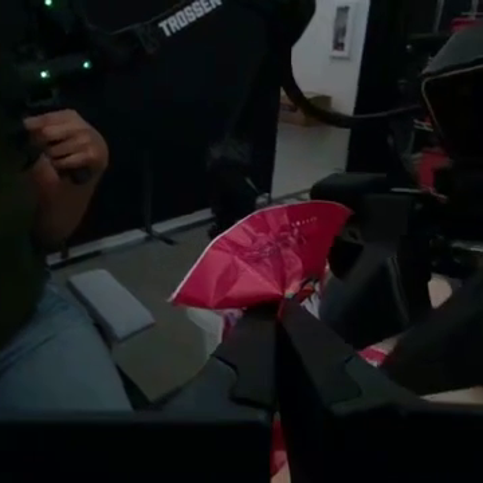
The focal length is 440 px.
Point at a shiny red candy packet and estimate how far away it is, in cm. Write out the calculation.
Position in the image: (259, 260)
Edge pixels: (241, 222), (283, 296)
Size in the image = √((283 − 241)² + (296 − 222)²) = 85 px
True size ≈ 2.2 cm
Depth = focal length × true size / size in the image = 440 × 2.2 / 85 = 11.4 cm
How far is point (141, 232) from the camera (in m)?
2.809
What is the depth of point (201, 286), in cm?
10.2
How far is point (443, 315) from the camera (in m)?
0.138
